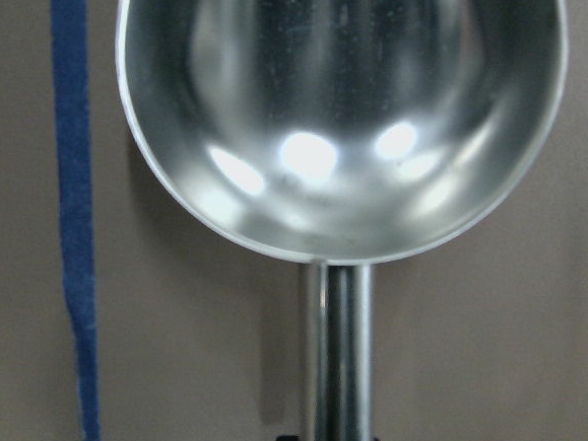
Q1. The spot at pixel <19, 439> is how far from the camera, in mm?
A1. 154

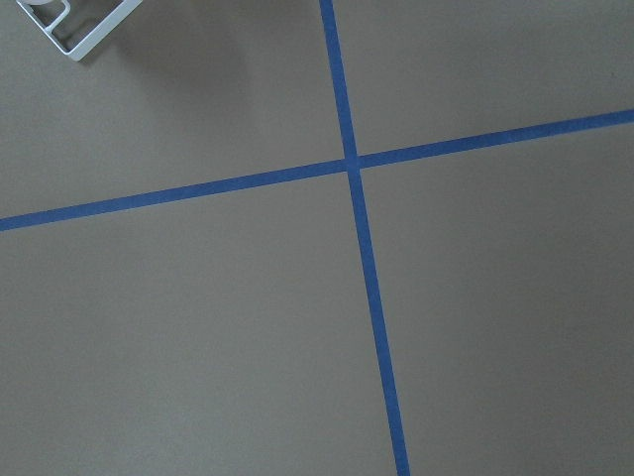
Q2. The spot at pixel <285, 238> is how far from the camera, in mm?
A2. 365

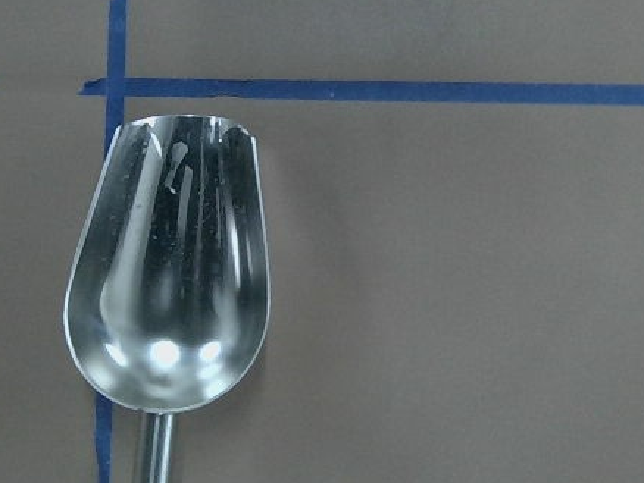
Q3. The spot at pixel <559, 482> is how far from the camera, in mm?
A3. 349

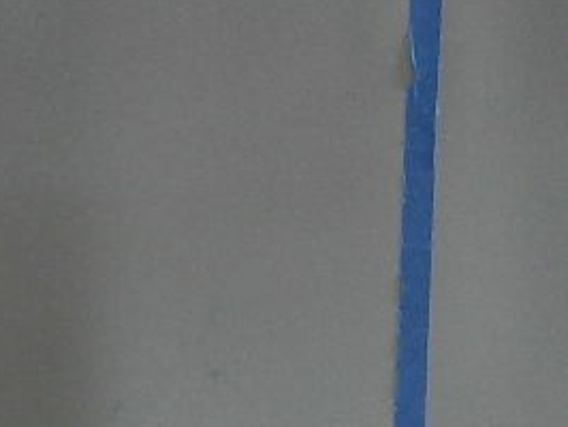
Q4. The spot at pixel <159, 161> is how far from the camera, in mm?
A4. 309

